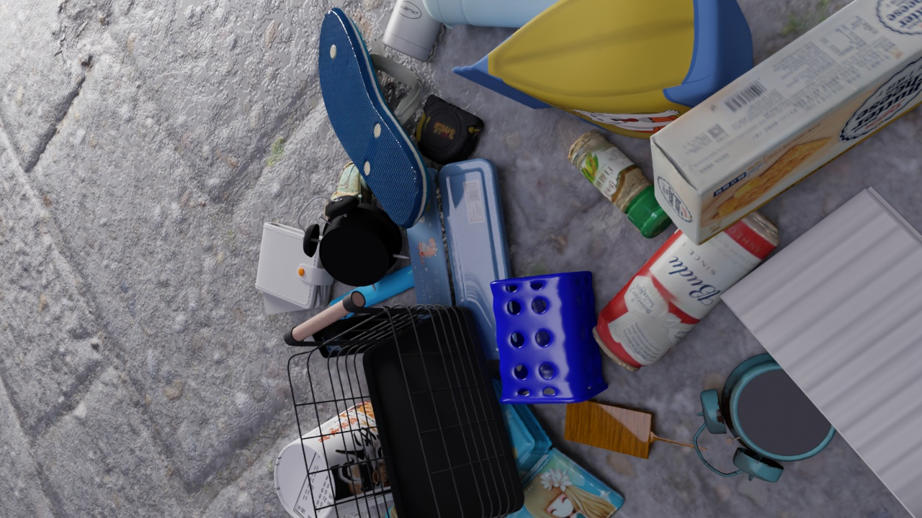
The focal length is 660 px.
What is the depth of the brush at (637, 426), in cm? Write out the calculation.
Opposite edges: (565, 415), (693, 446)
Physical size across the view ≈ 12.4 cm
Size in pixels = √((693 − 565)² + (446 − 415)²) = 132 px
Distance = focal length × physical size / size in pixels = 660 × 12.4 / 132 = 62.0 cm
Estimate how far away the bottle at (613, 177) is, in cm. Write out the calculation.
Opposite edges: (577, 138), (666, 228)
Physical size across the view ≈ 11.5 cm
Size in pixels = √((666 − 577)² + (228 − 138)²) = 127 px
Distance = focal length × physical size / size in pixels = 660 × 11.5 / 127 = 59.8 cm
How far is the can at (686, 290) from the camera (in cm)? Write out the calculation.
Opposite edges: (608, 356), (759, 212)
Physical size across the view ≈ 17.9 cm
Size in pixels = √((759 − 608)² + (356 − 212)²) = 209 px
Distance = focal length × physical size / size in pixels = 660 × 17.9 / 209 = 56.5 cm
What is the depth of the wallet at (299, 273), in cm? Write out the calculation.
Opposite edges: (275, 222), (275, 314)
Physical size across the view ≈ 11.5 cm
Size in pixels = 314 − 222 = 92 px
Distance = focal length × physical size / size in pixels = 660 × 11.5 / 92 = 82.5 cm
